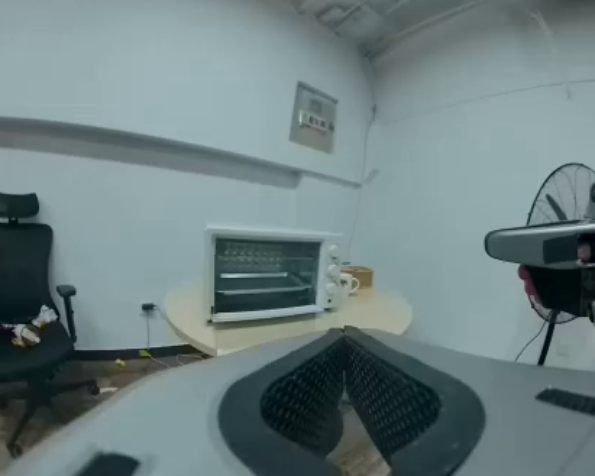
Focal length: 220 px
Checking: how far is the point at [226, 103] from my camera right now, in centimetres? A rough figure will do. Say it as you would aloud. One hundred thirty-six centimetres
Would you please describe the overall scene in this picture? The photo shows the corner of a room with pale walls, seen from behind a gripper with dark, textured fingers. A white toaster oven sits on a light-coloured table with a mug beside it. There is a black chair on the left, and a fan and part of another device on the right.
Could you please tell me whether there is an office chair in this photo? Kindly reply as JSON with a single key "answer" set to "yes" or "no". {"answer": "yes"}
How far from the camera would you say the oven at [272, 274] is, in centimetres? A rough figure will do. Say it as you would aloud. Eighty-eight centimetres
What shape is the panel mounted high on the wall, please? Rectangular
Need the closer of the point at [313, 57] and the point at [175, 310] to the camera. The point at [175, 310]
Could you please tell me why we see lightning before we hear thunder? Light travels much faster through air than sound does.
